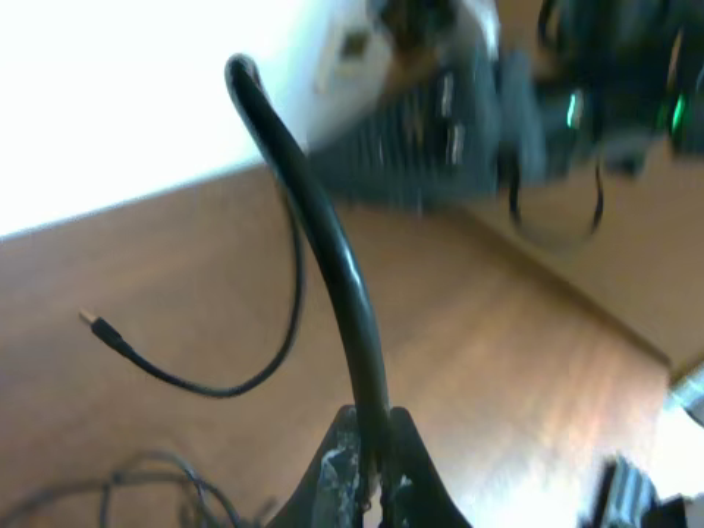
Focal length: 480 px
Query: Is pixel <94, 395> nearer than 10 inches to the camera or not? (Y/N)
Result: N
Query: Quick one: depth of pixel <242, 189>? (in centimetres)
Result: 80.8 centimetres
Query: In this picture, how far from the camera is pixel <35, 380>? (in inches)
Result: 18.8 inches
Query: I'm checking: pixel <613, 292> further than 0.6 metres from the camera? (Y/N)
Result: Y
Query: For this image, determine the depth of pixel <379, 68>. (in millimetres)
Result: 979 millimetres
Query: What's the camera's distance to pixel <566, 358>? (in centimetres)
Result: 77.2 centimetres
